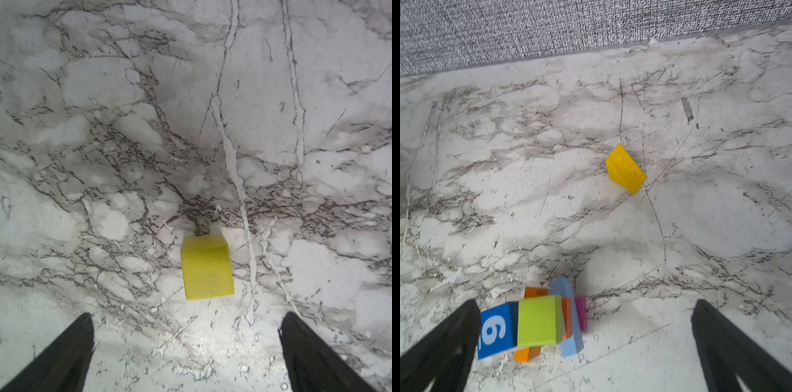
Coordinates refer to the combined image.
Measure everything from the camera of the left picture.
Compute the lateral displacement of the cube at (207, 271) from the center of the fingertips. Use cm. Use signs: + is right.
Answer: 1.5
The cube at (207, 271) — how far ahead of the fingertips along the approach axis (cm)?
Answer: 3.9
